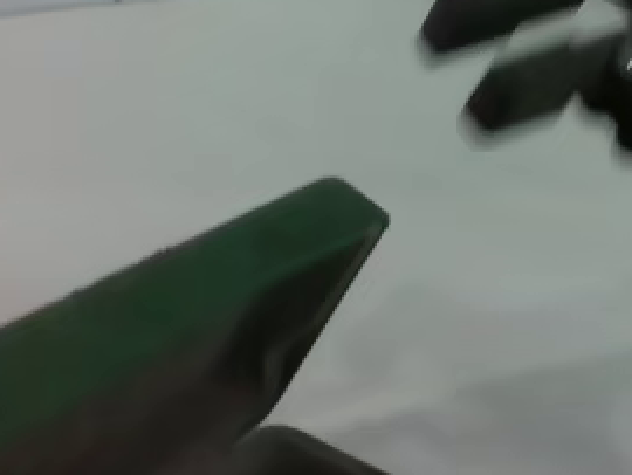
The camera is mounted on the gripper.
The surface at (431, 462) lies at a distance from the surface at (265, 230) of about 4.6in.
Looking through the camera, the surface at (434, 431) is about 15.0in away.
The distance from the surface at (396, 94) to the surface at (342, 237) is 13.8in.
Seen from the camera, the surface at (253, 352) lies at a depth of 11.5in.
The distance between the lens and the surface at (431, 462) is 14.4in.
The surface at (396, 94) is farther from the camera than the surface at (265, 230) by 14.1in.
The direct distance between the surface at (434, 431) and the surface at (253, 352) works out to 4.0in.
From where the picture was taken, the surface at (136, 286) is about 9.6in away.
